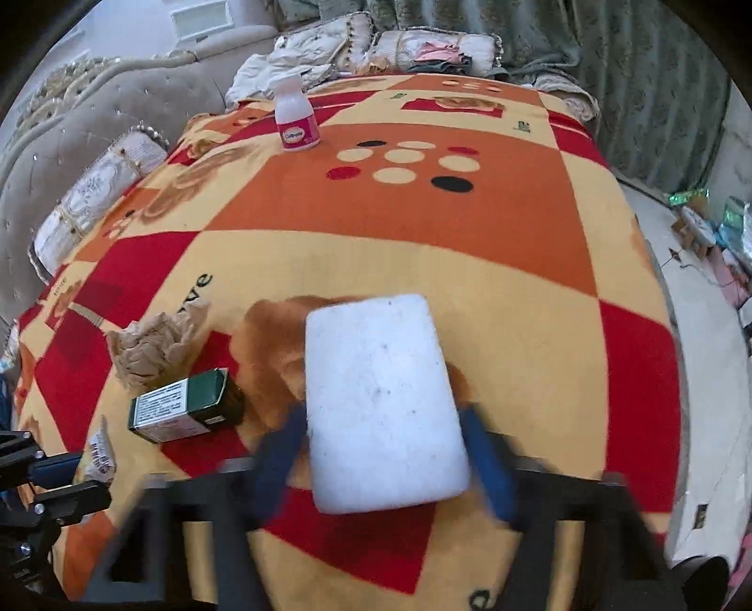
Using a camera-centered coordinate system with x right, y up, z forward, where is the bottle, in inches?
(-3.9, 10.0, 10.8)
